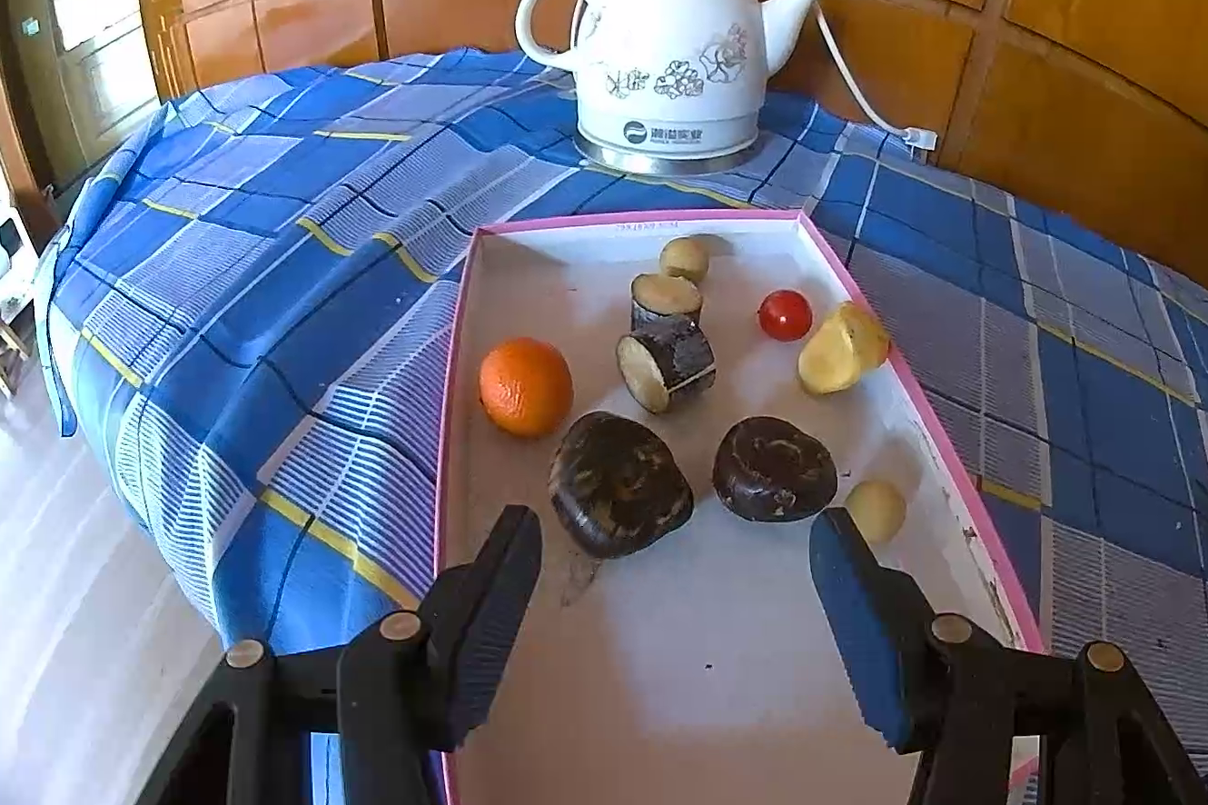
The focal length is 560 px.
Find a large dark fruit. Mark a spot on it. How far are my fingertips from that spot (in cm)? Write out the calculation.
Where the fingertips would meet: at (672, 514), depth ≈ 13.1 cm
Large dark fruit: at (619, 491), depth ≈ 17.8 cm
Forward = object depth − fingertip depth = 17.8 − 13.1 = 4.7 cm
Right of the fingertips ≈ -1.7 cm
Down from the fingertips ≈ 0.5 cm
Distance = √(forward² + right² + down²) = √(4.7² + (-1.7)² + 0.5²) = 5.0 cm
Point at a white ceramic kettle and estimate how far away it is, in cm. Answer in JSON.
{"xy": [675, 57], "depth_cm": 33.9}
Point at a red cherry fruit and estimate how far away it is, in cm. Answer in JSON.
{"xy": [786, 315], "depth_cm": 26.3}
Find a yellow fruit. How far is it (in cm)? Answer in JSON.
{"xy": [851, 344], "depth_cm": 22.0}
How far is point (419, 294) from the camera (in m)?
0.292
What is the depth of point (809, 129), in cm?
50.3
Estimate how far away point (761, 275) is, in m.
0.310
